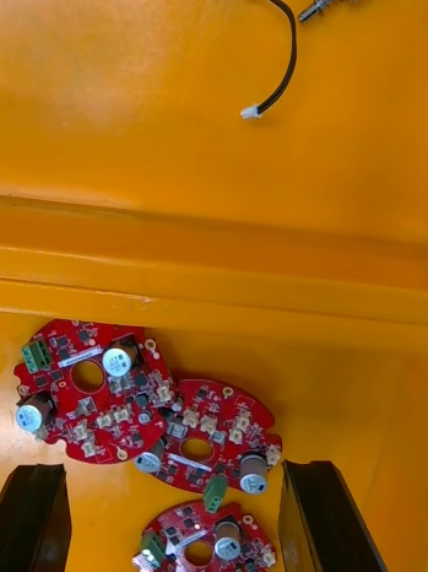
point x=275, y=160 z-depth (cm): 24.8
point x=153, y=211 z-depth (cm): 25.3
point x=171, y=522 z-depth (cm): 32.7
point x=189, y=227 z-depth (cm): 24.6
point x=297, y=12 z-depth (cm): 22.2
